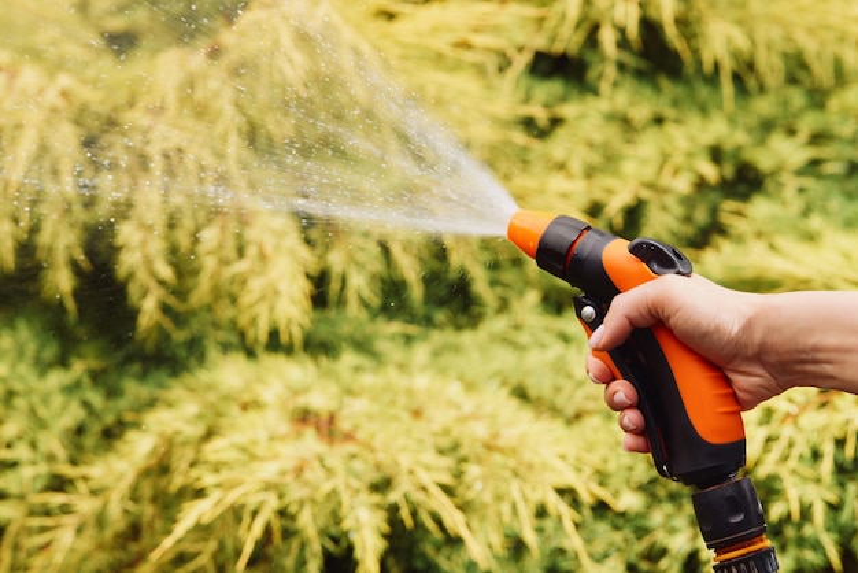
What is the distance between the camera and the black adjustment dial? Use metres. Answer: 0.712 m
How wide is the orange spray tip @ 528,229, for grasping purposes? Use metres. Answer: 0.024 m
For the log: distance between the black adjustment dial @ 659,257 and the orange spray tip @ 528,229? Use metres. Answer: 0.077 m
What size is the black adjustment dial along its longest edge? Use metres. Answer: 0.037 m
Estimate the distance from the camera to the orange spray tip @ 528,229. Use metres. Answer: 0.738 m
